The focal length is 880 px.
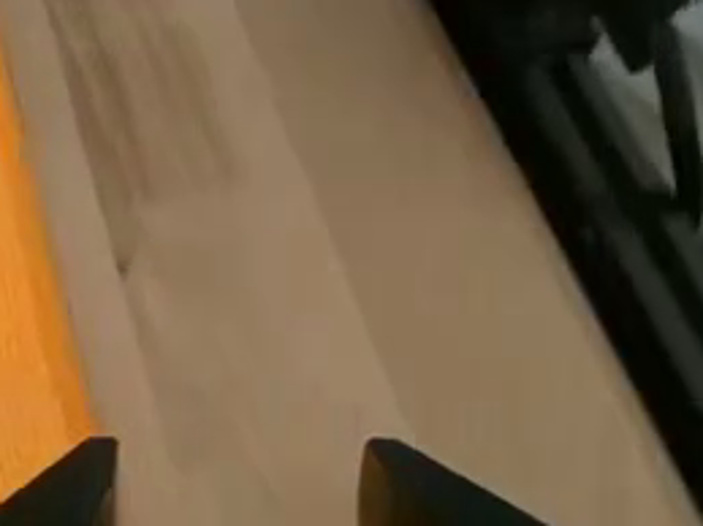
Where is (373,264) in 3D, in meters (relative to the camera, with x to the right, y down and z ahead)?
(0.004, 0.000, 0.186)

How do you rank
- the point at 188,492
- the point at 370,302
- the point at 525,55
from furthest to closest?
the point at 525,55 > the point at 370,302 > the point at 188,492

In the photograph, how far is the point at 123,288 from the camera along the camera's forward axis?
0.571ft

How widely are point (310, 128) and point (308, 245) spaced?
1.22 inches

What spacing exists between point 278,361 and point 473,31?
0.324ft

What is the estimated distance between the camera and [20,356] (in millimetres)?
163

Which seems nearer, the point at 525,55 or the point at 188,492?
the point at 188,492

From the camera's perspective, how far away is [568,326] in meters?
0.186

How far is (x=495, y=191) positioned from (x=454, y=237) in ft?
0.051

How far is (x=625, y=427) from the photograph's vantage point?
17.6 cm

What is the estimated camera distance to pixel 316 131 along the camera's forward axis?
202 mm

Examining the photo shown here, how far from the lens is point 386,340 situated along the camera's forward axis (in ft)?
0.583

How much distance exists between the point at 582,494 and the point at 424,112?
0.090 m

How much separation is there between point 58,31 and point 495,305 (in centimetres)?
11.9

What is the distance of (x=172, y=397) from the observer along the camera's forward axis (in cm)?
16.4

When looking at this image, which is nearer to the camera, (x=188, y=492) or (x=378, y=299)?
(x=188, y=492)

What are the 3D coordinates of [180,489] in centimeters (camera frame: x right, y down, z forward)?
(-3.1, 4.1, 15.4)

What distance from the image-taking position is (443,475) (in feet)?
0.313

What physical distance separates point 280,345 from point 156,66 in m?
0.077

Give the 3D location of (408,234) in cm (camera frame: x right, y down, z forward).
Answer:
(1.1, -0.6, 19.1)

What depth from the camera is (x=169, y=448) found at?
15.8cm

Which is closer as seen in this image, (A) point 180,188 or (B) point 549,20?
(A) point 180,188

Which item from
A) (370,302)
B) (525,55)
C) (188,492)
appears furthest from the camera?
(525,55)
